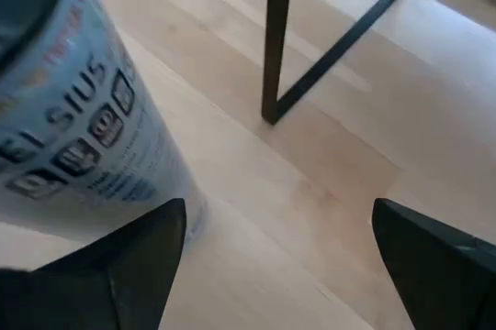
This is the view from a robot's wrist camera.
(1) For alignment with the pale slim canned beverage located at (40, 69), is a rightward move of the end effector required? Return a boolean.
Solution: false
